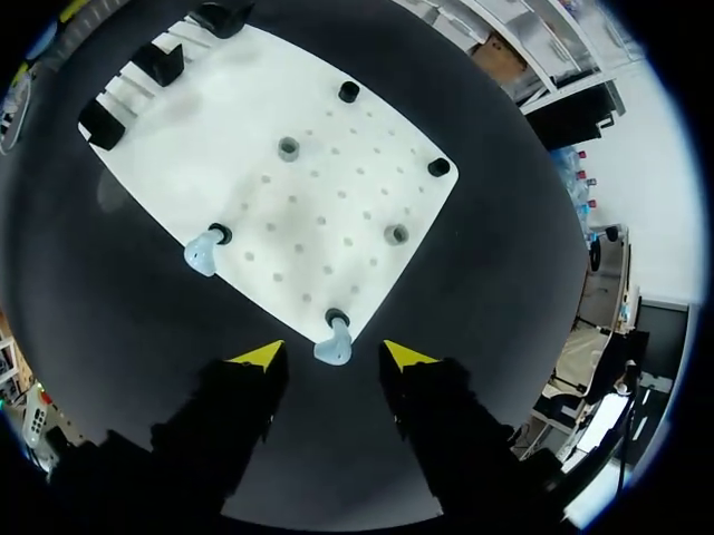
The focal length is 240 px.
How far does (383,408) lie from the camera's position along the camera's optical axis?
15.7cm

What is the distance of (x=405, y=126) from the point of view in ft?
0.473

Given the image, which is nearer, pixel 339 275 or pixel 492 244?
pixel 339 275

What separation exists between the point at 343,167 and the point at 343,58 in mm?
104

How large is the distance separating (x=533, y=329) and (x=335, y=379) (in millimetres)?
240

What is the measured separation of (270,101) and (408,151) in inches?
3.86

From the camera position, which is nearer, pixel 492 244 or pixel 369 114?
pixel 369 114

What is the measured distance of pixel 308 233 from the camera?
0.131 m

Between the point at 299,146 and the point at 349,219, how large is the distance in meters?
0.054

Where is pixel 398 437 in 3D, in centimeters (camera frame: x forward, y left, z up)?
(16.3, -5.0, -15.9)

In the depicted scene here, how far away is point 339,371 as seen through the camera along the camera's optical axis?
14.7 centimetres

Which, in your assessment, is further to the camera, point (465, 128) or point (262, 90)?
point (465, 128)

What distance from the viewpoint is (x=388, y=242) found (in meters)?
0.143

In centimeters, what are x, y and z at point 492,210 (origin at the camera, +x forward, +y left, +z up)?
(17.5, -13.2, 4.4)

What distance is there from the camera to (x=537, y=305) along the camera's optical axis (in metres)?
0.203

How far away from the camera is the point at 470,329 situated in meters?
0.173

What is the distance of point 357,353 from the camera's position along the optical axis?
14.9 cm
